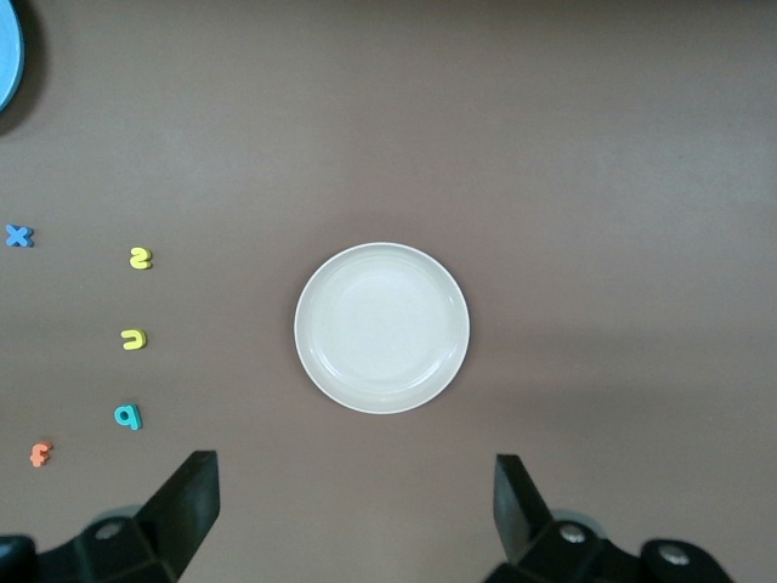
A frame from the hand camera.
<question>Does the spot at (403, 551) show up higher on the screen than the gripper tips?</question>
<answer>no</answer>
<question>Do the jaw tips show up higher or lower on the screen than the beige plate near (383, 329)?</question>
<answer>lower</answer>
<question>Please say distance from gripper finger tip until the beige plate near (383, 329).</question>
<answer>about 38.8cm</answer>
